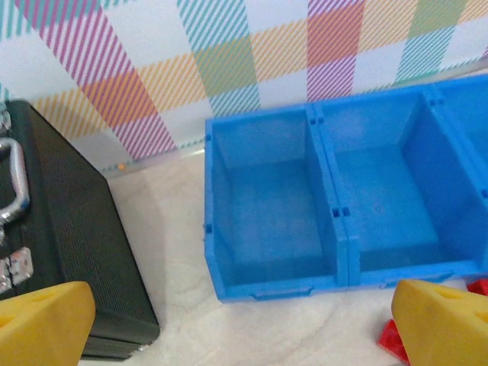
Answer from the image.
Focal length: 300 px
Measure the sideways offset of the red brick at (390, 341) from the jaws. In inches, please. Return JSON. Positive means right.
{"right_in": 6.6}
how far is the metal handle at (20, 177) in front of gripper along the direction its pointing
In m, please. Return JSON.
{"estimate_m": 0.182}
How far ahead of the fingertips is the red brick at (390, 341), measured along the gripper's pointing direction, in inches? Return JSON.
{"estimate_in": 6.0}
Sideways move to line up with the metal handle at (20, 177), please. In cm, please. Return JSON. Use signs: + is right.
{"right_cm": -20.3}
